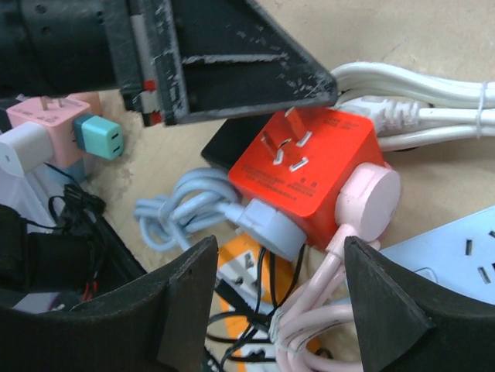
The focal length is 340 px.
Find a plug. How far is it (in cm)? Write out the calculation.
Location: (99, 137)
Edges: (92, 154), (104, 118)
Span in pixels = sqrt((104 - 92)^2 + (154 - 118)^2) = 38 px
True span: about 4.4 cm
Distance from the camera = focal length * true span / span in pixels = 340 * 4.4 / 38 = 39.4 cm
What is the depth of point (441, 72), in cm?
21.7
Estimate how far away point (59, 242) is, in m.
0.348
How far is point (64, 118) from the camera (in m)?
0.363
